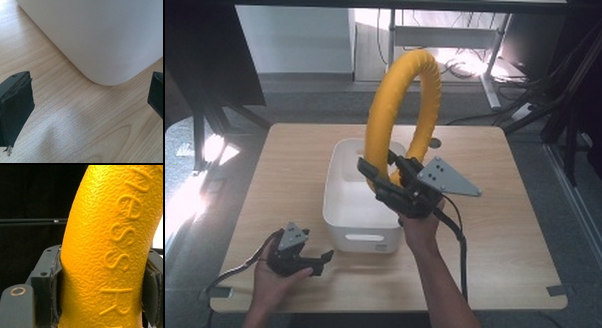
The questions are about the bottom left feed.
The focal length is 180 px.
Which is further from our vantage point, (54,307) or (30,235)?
(30,235)

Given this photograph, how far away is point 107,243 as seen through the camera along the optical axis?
0.07 m

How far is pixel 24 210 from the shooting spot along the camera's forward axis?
3.607ft

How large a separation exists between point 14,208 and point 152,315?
3.606 feet

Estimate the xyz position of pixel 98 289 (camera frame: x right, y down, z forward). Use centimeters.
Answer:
(0.7, 1.8, 7.6)

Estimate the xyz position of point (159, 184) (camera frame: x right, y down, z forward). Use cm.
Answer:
(3.2, -2.5, 7.4)

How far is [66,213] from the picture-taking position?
126.5 cm

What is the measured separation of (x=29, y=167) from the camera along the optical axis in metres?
1.09

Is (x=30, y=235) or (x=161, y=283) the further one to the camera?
(x=30, y=235)

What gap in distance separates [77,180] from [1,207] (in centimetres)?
55.8

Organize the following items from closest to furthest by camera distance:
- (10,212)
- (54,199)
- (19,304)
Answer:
(19,304) < (10,212) < (54,199)

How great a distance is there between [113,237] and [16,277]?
1.15 metres

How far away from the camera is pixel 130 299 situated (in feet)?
0.26

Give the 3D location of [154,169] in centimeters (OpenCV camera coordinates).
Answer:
(2.8, -3.0, 7.1)

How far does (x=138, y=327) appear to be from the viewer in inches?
3.26

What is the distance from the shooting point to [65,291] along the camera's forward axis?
3.28 inches

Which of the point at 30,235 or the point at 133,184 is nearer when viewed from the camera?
the point at 133,184

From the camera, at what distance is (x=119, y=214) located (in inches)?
2.86

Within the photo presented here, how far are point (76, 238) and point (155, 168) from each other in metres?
0.04

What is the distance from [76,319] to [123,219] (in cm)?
4.7

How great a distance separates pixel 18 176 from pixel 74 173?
0.39 meters

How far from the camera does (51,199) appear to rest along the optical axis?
3.919 ft

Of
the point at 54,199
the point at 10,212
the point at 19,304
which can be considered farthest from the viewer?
the point at 54,199
